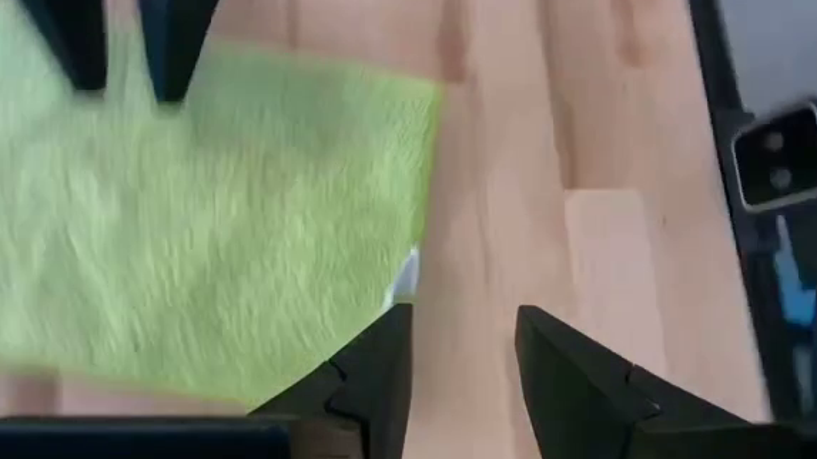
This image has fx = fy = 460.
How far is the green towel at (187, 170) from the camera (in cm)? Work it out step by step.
True span ~ 15.3 cm
Edge pixels: (151, 387), (209, 41)
Apparent span = sqrt((209 - 151)**2 + (387 - 41)**2) = 351 px
Depth = focal length * true span / apparent span = 460 * 15.3 / 351 = 20.1 cm
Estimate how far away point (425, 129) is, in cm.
22.2
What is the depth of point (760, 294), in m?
0.240
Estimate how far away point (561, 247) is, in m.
0.224
